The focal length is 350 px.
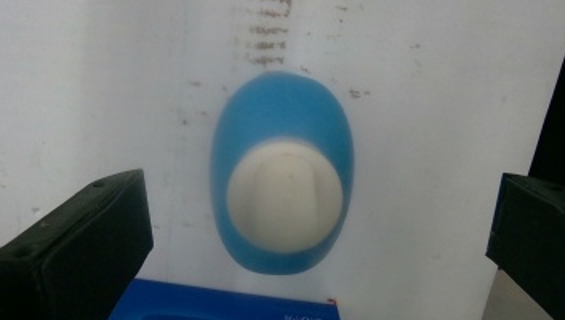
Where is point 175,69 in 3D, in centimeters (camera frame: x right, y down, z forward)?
(-8.3, -7.0, 27.0)

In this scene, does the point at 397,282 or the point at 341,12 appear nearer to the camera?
the point at 341,12

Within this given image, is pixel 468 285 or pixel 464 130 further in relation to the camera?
pixel 468 285

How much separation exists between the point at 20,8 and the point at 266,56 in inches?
7.37

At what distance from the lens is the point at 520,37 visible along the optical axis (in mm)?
270

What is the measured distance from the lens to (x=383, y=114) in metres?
0.281

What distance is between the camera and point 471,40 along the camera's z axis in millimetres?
270

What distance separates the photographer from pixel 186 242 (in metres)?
0.302

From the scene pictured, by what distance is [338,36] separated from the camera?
267mm

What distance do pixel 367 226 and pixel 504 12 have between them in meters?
0.202

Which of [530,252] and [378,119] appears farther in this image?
[378,119]

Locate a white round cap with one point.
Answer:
(285, 197)

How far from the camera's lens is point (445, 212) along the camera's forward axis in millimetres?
302

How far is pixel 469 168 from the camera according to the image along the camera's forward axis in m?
0.294

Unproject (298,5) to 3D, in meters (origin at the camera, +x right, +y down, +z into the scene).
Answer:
(0.012, -0.117, 0.261)

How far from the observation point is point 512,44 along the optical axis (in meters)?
0.271

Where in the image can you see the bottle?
(280, 125)

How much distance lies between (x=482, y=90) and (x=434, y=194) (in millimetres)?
94

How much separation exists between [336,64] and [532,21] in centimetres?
15.6
